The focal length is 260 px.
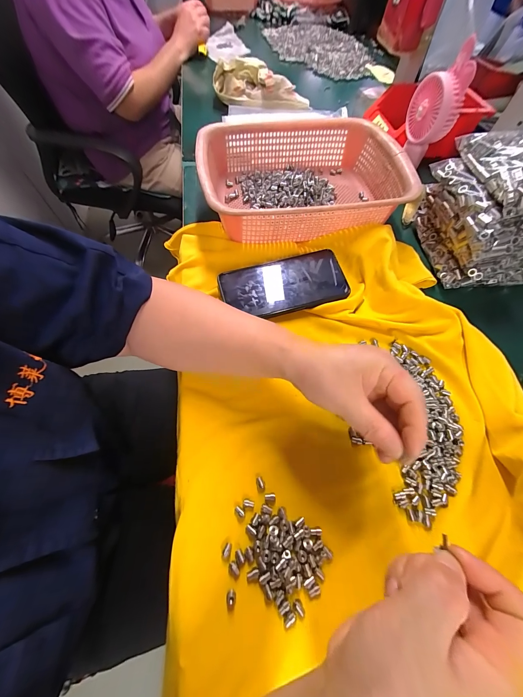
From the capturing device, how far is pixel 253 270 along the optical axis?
0.34 metres

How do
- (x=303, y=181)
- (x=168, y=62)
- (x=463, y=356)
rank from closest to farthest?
(x=463, y=356) → (x=303, y=181) → (x=168, y=62)

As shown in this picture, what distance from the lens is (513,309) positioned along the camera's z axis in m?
0.39

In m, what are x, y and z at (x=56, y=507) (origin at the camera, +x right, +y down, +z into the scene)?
(-0.160, 0.124, 0.202)

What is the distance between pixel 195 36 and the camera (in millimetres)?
696

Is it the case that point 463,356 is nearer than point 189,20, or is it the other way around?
point 463,356

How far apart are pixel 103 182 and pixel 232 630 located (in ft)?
3.98

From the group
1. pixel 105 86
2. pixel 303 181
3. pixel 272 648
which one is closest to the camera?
pixel 272 648

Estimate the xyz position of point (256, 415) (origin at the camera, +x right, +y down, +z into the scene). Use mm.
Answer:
(-5, 71, 275)

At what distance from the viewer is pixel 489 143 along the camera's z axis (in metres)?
0.30

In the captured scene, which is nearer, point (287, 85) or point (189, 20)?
point (287, 85)

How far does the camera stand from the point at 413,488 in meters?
0.25

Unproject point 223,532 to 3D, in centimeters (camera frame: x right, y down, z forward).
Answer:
(-3.4, 16.2, 22.9)

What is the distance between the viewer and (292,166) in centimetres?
46.7

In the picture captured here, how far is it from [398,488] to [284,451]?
0.378 feet

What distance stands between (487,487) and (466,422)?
2.47 inches

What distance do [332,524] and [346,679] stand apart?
118 millimetres

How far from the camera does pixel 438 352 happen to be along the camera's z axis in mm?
315

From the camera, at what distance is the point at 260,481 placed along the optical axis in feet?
0.81

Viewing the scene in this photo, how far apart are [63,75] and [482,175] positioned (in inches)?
38.55

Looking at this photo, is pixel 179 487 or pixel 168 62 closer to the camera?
pixel 179 487

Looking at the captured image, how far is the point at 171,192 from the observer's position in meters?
0.92

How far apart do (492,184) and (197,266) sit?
364 mm
